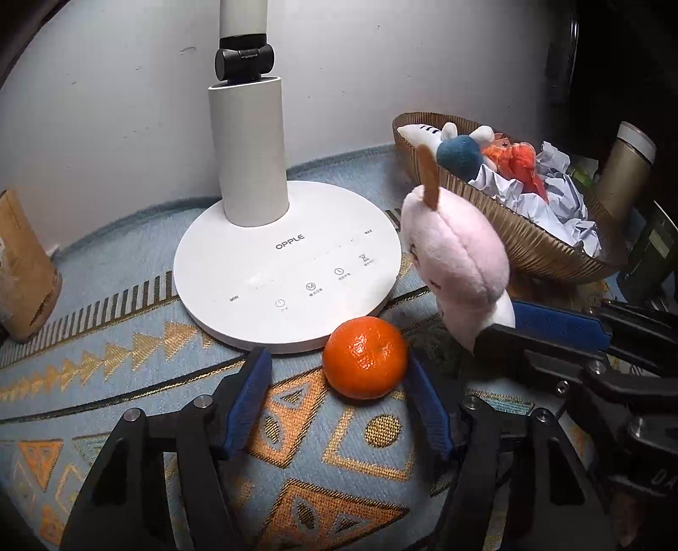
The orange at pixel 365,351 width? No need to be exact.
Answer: roughly 4 cm
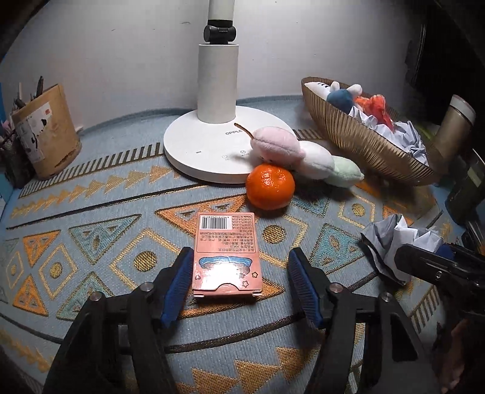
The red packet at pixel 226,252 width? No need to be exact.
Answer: roughly 4 cm
